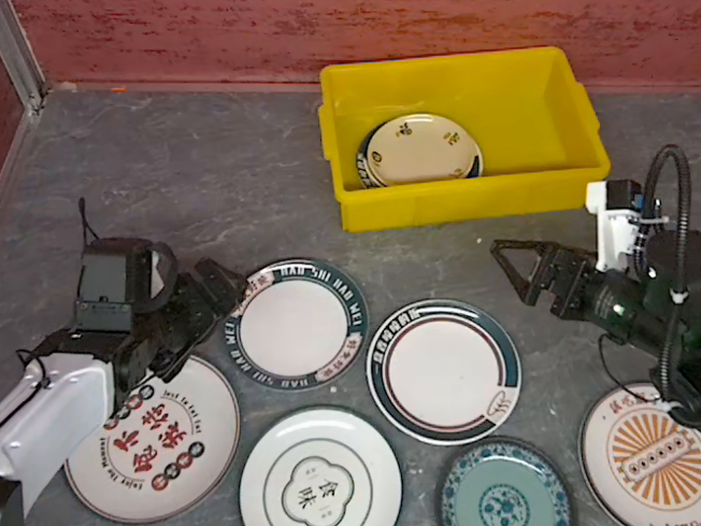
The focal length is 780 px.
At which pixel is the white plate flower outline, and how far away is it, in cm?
(320, 487), 84.3 cm
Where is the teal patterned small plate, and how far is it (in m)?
(509, 514), 0.832 m
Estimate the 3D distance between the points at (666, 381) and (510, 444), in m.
0.27
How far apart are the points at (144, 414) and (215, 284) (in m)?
0.20
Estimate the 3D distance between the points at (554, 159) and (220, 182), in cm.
49.7
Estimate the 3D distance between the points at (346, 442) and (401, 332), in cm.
15.1
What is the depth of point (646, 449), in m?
0.88
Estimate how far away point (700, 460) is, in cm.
87.0
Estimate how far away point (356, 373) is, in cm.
92.8
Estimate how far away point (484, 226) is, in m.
1.09
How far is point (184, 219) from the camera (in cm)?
108.1
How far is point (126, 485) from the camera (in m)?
0.85
